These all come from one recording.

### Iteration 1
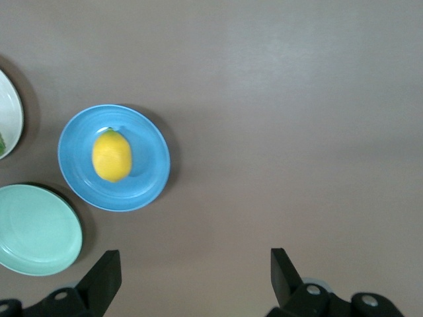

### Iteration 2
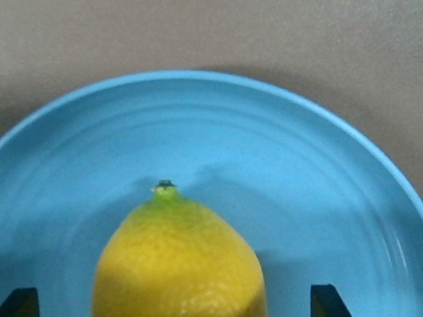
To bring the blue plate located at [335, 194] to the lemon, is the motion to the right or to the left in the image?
left
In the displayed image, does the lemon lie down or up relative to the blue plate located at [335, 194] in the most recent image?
down
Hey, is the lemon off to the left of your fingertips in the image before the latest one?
yes
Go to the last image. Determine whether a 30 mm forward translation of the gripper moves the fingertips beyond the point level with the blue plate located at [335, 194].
yes
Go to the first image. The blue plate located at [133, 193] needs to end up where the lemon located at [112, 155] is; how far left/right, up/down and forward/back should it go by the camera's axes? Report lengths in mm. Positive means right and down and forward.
(-10, -70, -74)
